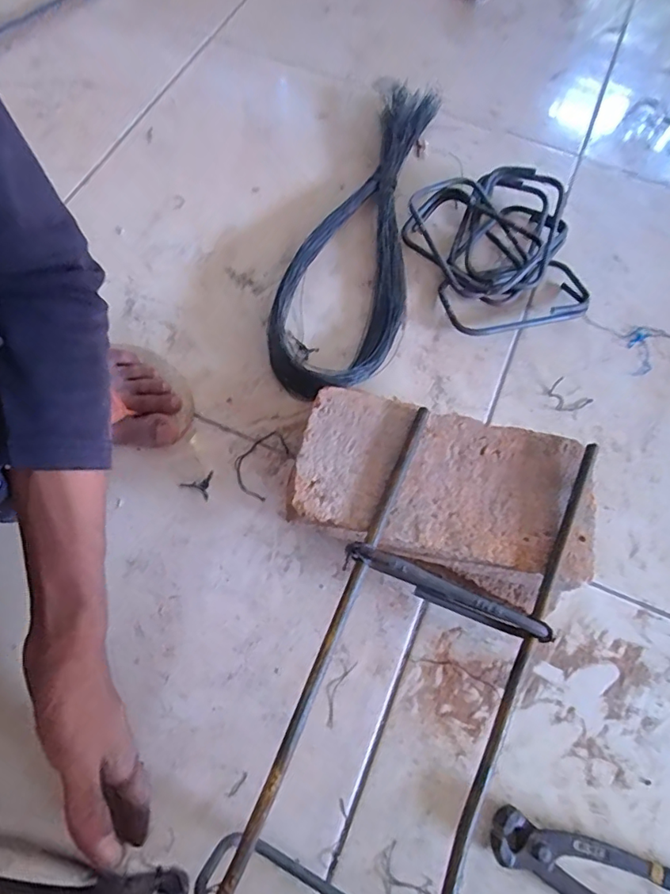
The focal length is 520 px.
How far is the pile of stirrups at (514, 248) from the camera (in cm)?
55.2
